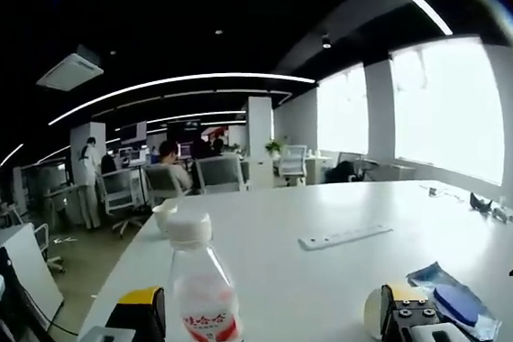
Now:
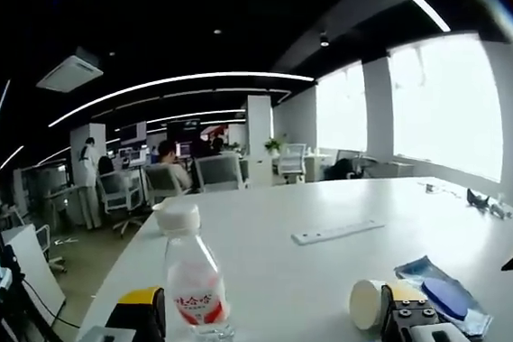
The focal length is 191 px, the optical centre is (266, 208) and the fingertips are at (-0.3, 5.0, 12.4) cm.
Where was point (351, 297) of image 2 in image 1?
[365, 306]
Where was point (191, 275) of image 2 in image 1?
[199, 287]
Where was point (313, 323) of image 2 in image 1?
[327, 334]
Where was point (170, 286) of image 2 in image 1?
[177, 300]
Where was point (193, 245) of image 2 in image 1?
[203, 258]
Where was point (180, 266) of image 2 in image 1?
[188, 279]
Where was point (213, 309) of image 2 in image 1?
[226, 328]
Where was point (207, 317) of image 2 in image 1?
[220, 336]
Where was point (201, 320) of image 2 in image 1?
[212, 339]
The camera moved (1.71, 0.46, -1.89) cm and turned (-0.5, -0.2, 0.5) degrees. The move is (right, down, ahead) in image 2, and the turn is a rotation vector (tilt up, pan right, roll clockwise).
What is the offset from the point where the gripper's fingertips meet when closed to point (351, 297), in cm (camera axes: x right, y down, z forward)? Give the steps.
Same point in image 1: (365, 306)
Lens distortion: too large to triangulate
Depth ≈ 22.4 cm
Right of the camera ≈ 11.6 cm
Down from the camera ≈ 12.3 cm
From the fingertips = (right, down, depth) - fingertips = (11.6, 12.3, 22.4) - (-0.3, 5.0, 12.4) = (11.9, 7.3, 10.0) cm
Between the fingers? no
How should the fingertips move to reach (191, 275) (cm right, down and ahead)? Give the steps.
Same point in image 1: (199, 287)
Lens distortion: too large to triangulate
Depth ≈ 14.0 cm
Right of the camera ≈ -6.1 cm
Down from the camera ≈ 5.5 cm
From the fingertips = (right, down, depth) - fingertips = (-6.1, 5.5, 14.0) - (-0.3, 5.0, 12.4) = (-5.8, 0.5, 1.6) cm
Between the fingers? no
